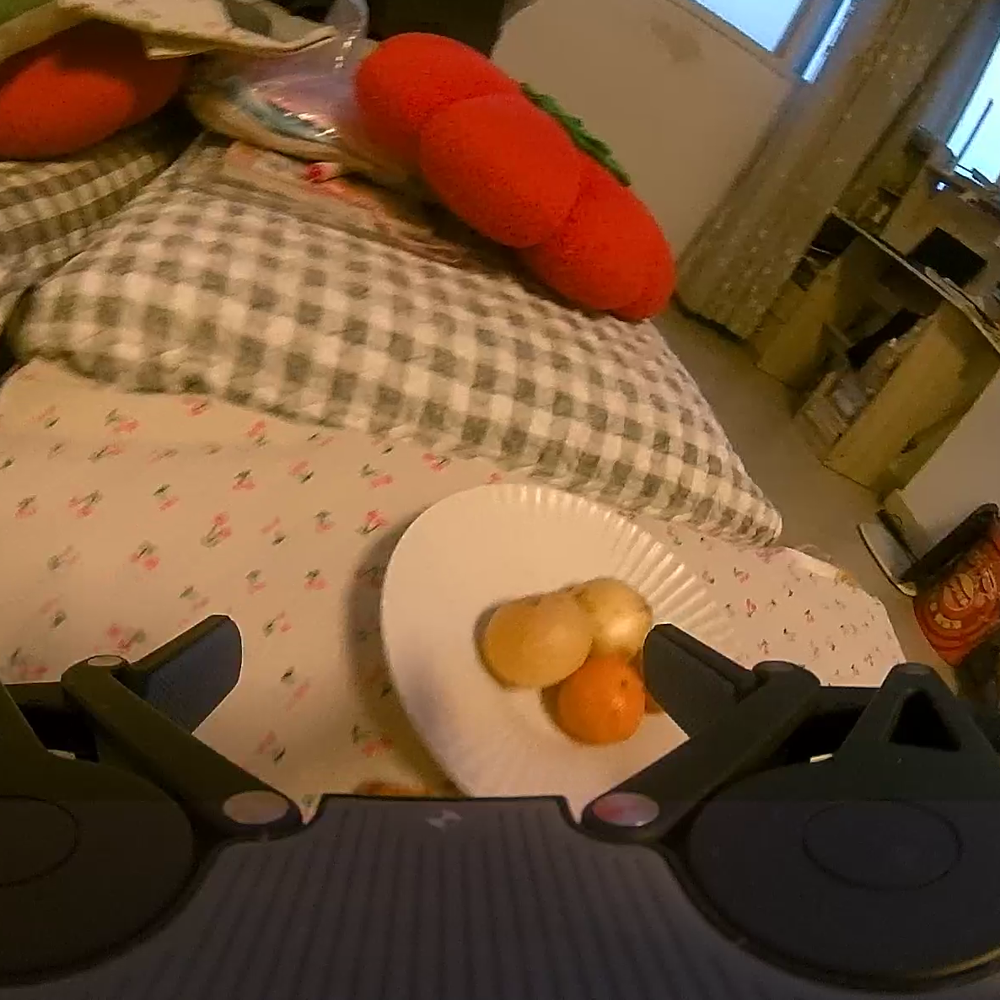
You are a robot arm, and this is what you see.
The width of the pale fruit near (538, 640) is 5.3 centimetres.
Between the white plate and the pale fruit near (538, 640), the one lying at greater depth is the white plate.
